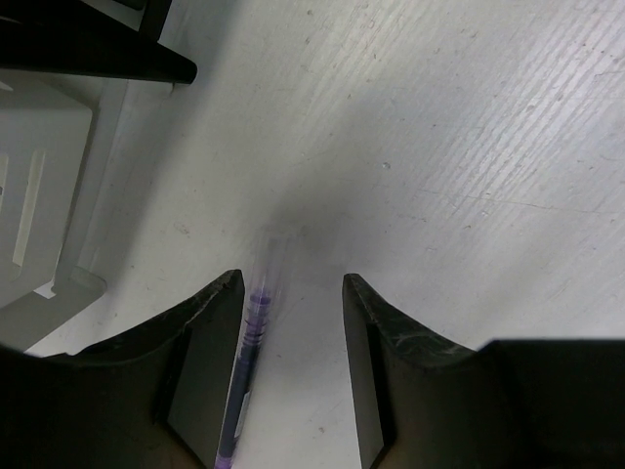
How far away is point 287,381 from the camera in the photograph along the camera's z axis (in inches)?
7.22

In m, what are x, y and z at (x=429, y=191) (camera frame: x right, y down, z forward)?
(0.046, -0.017, 0.143)

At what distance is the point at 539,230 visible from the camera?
140mm

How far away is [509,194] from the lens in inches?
5.44

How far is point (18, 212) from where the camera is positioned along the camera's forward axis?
0.118 meters

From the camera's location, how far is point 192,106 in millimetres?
148

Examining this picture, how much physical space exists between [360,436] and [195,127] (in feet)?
0.403

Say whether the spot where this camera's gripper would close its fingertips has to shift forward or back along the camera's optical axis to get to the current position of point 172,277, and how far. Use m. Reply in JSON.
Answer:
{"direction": "forward", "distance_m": 0.026}

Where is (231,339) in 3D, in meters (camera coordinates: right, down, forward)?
(-0.025, 0.035, 0.132)

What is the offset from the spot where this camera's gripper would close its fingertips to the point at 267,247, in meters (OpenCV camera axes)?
(-0.011, -0.013, 0.013)

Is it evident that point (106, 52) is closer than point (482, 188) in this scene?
Yes

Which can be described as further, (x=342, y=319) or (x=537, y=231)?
(x=342, y=319)

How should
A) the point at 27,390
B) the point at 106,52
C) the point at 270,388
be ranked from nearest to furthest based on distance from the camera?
the point at 27,390
the point at 106,52
the point at 270,388

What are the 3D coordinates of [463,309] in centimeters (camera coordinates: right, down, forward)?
(6.4, 2.9, 15.6)

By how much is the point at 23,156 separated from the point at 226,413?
14.6 cm

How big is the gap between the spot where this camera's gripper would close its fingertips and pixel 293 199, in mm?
32

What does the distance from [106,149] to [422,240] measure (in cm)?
13.3

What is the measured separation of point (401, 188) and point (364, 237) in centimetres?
2.4

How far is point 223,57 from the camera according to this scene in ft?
0.460

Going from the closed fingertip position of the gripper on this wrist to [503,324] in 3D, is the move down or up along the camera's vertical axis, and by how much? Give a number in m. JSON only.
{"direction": "down", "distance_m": 0.018}

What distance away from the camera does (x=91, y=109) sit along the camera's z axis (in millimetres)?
130

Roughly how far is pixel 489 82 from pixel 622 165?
0.175 feet

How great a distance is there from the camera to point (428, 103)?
13.3cm

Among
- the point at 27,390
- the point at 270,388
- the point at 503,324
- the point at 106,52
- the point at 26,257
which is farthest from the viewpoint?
the point at 270,388

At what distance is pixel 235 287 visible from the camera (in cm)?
14.0

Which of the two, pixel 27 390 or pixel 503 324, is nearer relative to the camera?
pixel 27 390

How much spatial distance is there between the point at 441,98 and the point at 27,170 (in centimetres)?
13.4
